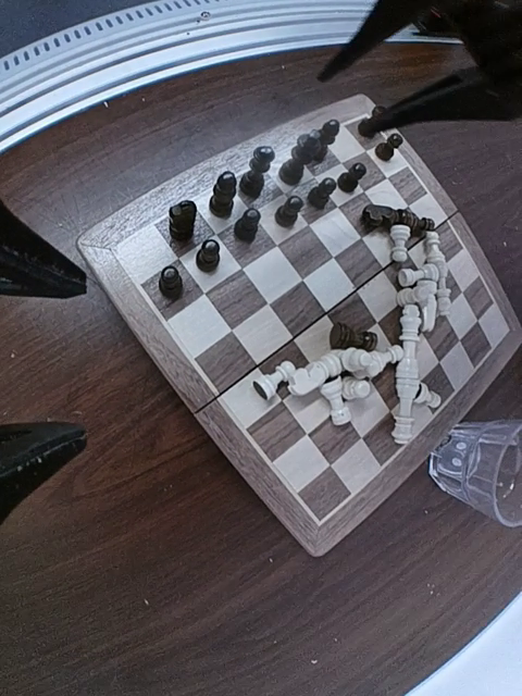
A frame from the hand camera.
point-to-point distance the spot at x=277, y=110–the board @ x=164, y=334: 0.228 m
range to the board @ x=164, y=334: 0.229 m
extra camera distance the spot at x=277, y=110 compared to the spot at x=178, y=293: 0.052 m
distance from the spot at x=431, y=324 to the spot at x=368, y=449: 0.105 m
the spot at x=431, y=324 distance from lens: 0.259 m
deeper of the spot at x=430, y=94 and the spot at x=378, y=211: the spot at x=378, y=211
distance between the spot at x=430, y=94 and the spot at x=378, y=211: 0.141 m
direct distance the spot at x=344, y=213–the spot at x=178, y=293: 0.138 m
